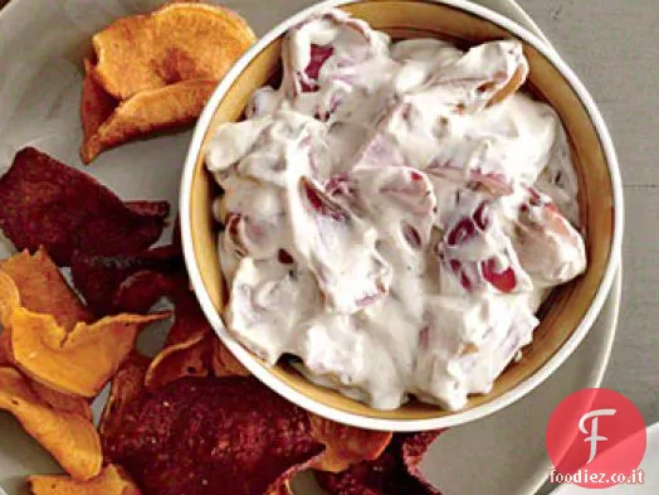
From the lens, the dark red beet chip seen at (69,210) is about 0.62 meters away.
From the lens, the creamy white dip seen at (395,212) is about 0.56 meters away.
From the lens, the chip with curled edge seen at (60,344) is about 0.60 meters away.
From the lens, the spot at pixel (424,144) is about 0.56 meters away.
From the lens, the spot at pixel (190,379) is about 0.62 meters away.
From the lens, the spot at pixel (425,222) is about 0.56 meters away.
